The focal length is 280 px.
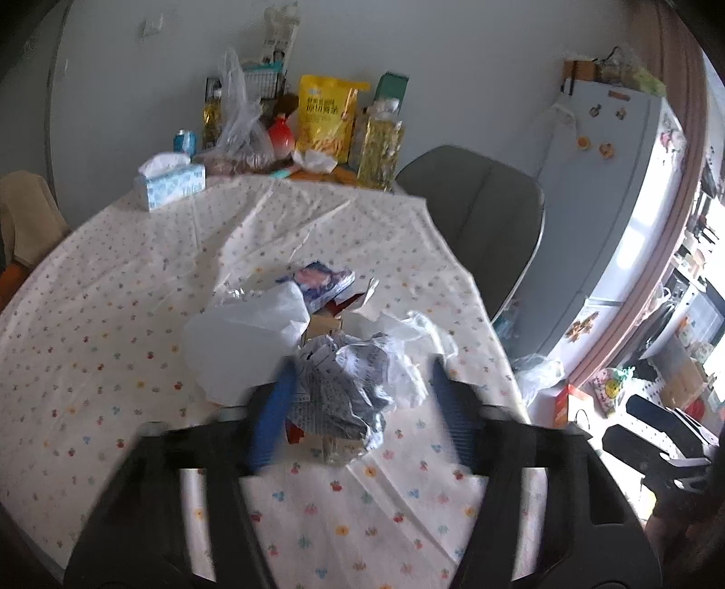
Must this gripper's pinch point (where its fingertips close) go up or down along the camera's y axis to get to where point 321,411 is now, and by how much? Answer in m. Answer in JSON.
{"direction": "down", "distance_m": 0.026}

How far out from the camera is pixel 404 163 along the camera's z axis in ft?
3.300

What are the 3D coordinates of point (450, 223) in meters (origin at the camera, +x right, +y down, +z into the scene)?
(0.267, -0.201, 0.800)

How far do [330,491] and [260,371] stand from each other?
0.091 metres

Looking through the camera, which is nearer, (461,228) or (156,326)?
(156,326)

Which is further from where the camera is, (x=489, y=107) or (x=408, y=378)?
(x=489, y=107)

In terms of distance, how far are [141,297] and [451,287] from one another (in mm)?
384

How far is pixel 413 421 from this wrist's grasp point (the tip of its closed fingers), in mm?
104

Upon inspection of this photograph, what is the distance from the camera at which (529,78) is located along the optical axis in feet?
2.470

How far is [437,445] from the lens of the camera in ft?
0.599

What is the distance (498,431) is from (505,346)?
1268 millimetres

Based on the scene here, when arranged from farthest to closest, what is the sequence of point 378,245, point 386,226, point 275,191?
point 275,191 → point 386,226 → point 378,245

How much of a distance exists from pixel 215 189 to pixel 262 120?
369 millimetres

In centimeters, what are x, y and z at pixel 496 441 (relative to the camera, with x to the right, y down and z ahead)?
(3.7, 4.2, 6.2)

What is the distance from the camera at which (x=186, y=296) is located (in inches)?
9.81

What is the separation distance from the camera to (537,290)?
1.072 metres

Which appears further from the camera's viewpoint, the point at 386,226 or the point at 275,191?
the point at 275,191

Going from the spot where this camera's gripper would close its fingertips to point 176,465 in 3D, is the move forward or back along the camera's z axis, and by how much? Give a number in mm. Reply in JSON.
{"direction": "back", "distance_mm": 79}

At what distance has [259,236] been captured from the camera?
37.1 centimetres

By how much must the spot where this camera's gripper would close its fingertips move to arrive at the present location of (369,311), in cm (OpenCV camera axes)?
(0.7, -1.2, 16.1)

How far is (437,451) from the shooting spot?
0.179 metres

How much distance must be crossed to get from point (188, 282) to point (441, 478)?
30.8 centimetres

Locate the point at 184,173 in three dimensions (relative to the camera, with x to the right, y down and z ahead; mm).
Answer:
(-341, -223, 422)

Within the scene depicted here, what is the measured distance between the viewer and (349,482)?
0.497 feet

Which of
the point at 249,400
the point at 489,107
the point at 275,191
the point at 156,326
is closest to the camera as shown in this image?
the point at 249,400

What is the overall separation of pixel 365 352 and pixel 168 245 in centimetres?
34.5

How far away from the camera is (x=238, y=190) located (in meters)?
0.505
